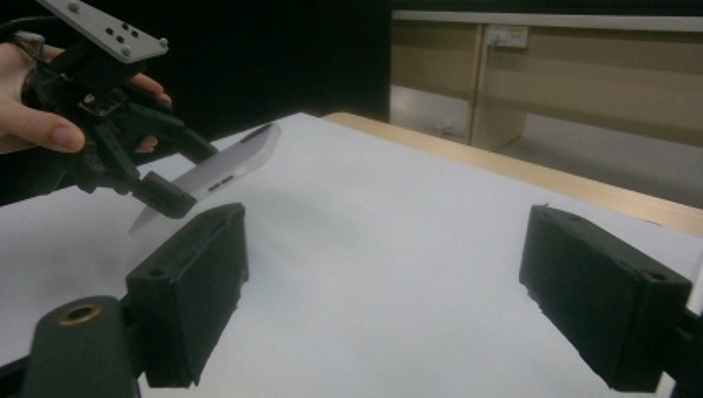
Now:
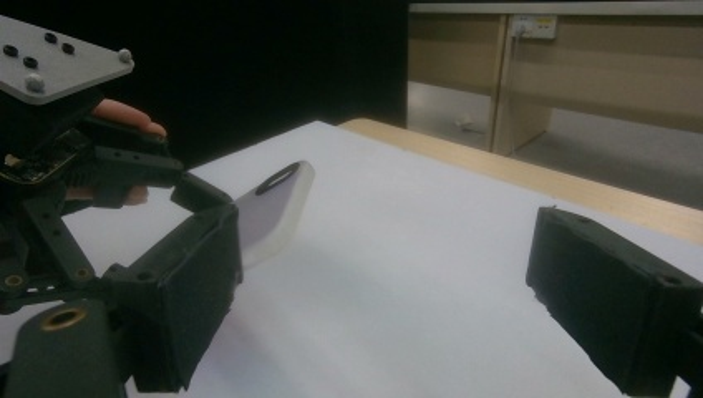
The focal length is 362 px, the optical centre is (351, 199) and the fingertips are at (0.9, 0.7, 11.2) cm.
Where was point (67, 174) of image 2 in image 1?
[113, 116]
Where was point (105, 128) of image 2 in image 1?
[134, 91]
